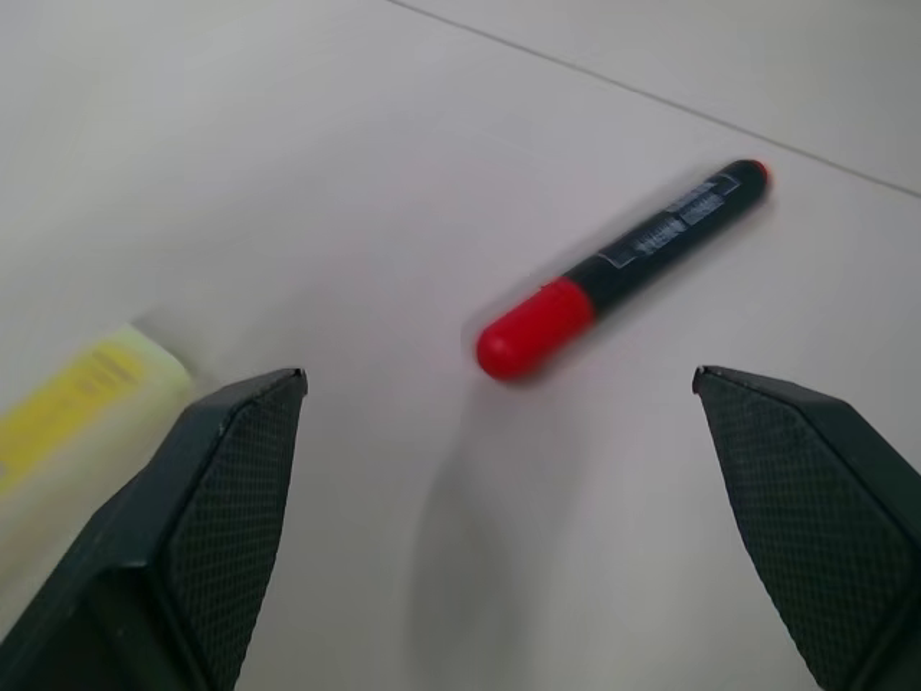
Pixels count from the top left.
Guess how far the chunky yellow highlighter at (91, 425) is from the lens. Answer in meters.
0.13 m.
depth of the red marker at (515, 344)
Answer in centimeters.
15 cm.
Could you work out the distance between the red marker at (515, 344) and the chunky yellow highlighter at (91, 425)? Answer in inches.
4 in.
